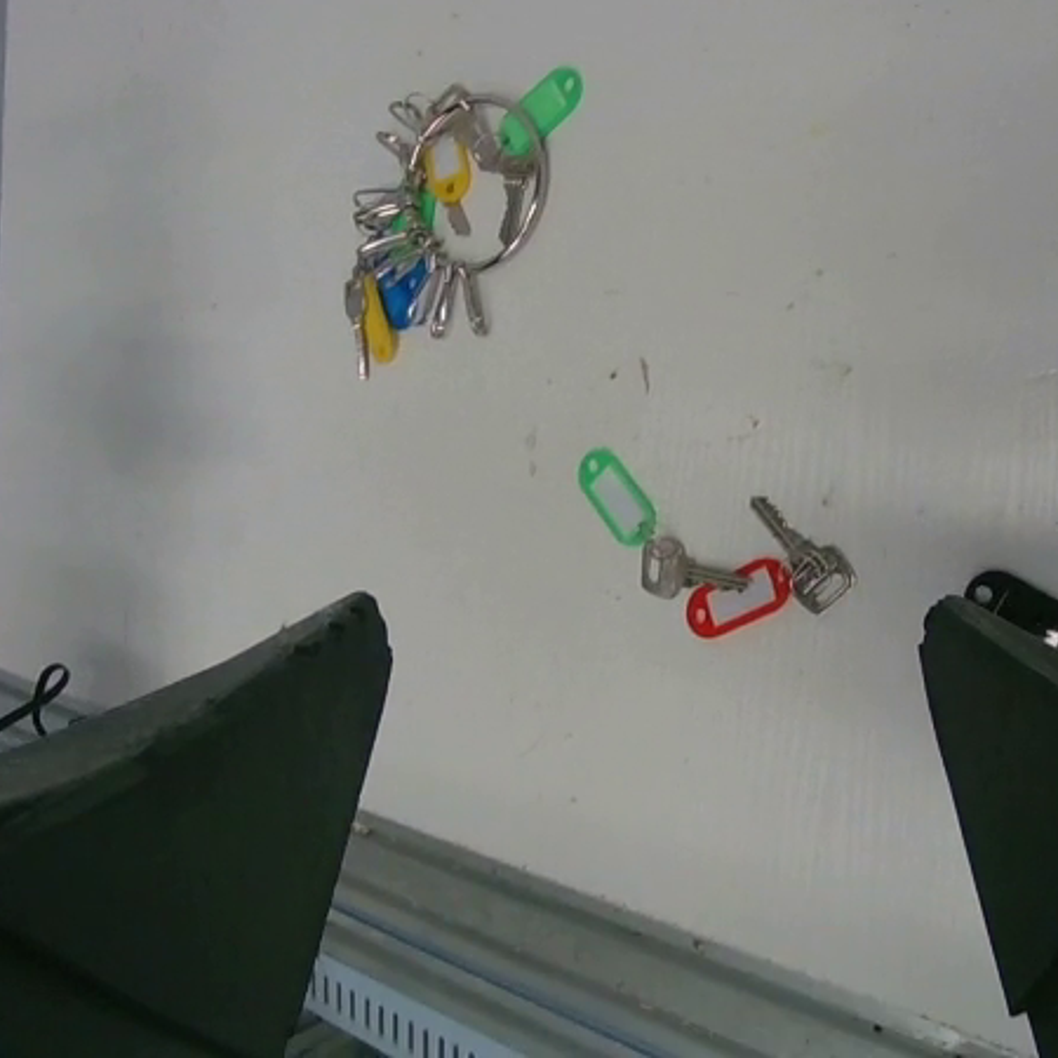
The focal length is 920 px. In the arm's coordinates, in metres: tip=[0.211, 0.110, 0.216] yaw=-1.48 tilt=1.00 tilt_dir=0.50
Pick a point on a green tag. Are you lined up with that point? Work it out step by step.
Green tag: pixel (617, 494)
Going straight down, the gripper lands at: (961, 551)
Offset right in the image: about -0.147 m
Offset up in the image: about 0.020 m
Image right, in the arm's axes = (cos(yaw), sin(yaw)) = (cos(-1.48), sin(-1.48)) = (0.091, -0.996)
Image up, in the arm's axes = (-sin(yaw), cos(yaw)) = (0.996, 0.091)
Move = offset right * image right + offset up * image up = -0.147 * (0.091, -0.996) + 0.020 * (0.996, 0.091) = (0.007, 0.148) m
New position = tip + move = (0.211, 0.110) + (0.007, 0.148) = (0.218, 0.258) m
Distance to move = sqrt(0.007^2 + 0.148^2) = 0.148 m
Lined up (within 0.02 m)? 0.148 >= 0.02, so no
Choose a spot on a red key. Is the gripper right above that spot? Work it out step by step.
Red key: pixel (715, 610)
Going straight down, the gripper lands at: (961, 551)
Offset right in the image: about -0.098 m
Offset up in the image: about -0.027 m
Image right, in the arm's axes = (cos(yaw), sin(yaw)) = (cos(-1.48), sin(-1.48)) = (0.091, -0.996)
Image up, in the arm's axes = (-sin(yaw), cos(yaw)) = (0.996, 0.091)
Move = offset right * image right + offset up * image up = -0.098 * (0.091, -0.996) + (-0.027) * (0.996, 0.091) = (-0.036, 0.095) m
New position = tip + move = (0.211, 0.110) + (-0.036, 0.095) = (0.175, 0.205) m
Distance to move = sqrt((-0.036)^2 + 0.095^2) = 0.102 m
Lined up (within 0.02 m)? 0.102 >= 0.02, so no
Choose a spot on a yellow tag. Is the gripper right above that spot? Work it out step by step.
Yellow tag: pixel (450, 189)
Going straight down, the gripper lands at: (961, 551)
Offset right in the image: about -0.246 m
Offset up in the image: about 0.170 m
Image right, in the arm's axes = (cos(yaw), sin(yaw)) = (cos(-1.48), sin(-1.48)) = (0.091, -0.996)
Image up, in the arm's axes = (-sin(yaw), cos(yaw)) = (0.996, 0.091)
Move = offset right * image right + offset up * image up = -0.246 * (0.091, -0.996) + 0.170 * (0.996, 0.091) = (0.147, 0.260) m
New position = tip + move = (0.211, 0.110) + (0.147, 0.260) = (0.358, 0.370) m
Distance to move = sqrt(0.147^2 + 0.260^2) = 0.299 m
Lined up (within 0.02 m)? 0.299 >= 0.02, so no
